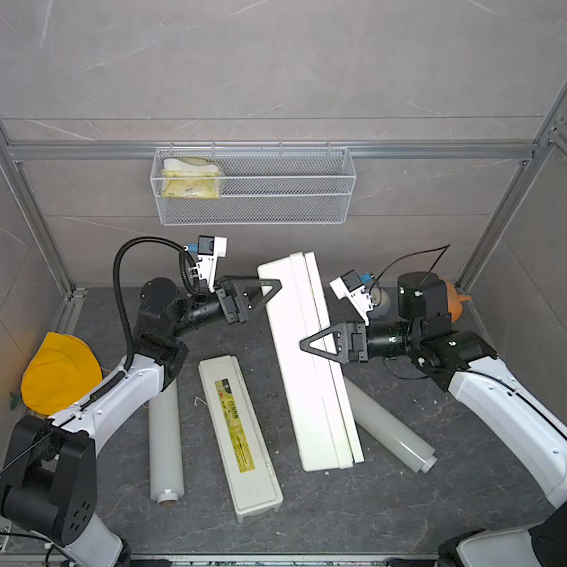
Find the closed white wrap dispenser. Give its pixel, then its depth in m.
(253, 483), 0.792 m
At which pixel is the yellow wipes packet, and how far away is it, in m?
(183, 179), 0.886 m
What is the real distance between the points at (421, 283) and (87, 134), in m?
0.77
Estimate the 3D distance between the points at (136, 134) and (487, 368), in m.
0.82
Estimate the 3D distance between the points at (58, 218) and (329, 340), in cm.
82.1
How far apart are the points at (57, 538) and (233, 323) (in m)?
0.36
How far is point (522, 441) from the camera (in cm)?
47.6
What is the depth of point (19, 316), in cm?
94.8
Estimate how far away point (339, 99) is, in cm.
85.6
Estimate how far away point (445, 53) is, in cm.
80.6
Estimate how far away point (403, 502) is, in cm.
84.6
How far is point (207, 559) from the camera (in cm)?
78.8
